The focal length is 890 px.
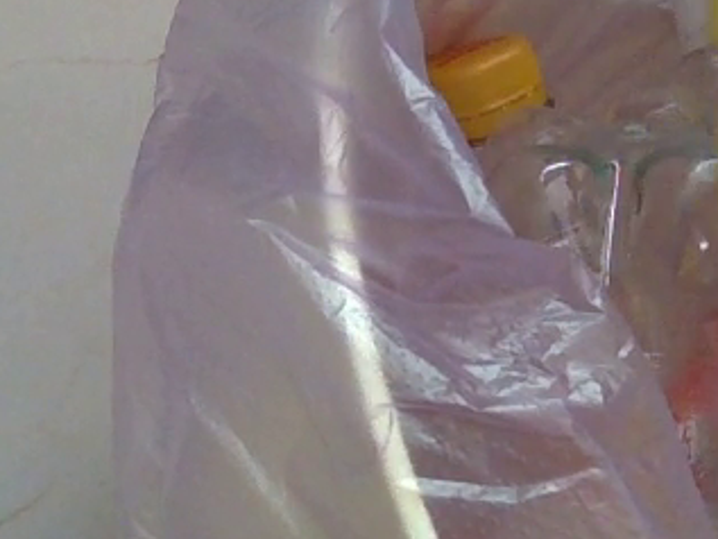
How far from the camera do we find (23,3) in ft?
1.555

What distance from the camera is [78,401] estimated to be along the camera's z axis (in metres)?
0.374

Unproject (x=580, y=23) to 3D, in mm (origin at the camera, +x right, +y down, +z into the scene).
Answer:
(57, -63, 230)

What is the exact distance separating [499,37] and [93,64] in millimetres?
309

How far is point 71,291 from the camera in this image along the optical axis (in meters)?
0.399

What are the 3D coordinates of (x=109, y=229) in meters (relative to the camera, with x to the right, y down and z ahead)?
(-0.119, -0.019, 0.423)

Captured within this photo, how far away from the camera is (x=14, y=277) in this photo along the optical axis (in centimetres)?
39.1

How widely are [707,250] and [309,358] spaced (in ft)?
0.519

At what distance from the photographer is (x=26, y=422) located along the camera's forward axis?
36.1cm

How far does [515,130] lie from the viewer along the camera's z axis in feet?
0.704

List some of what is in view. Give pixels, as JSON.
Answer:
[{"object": "purple liner", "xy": [295, 411]}]

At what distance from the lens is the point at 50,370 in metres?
0.376

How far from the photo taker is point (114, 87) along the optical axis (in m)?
0.469
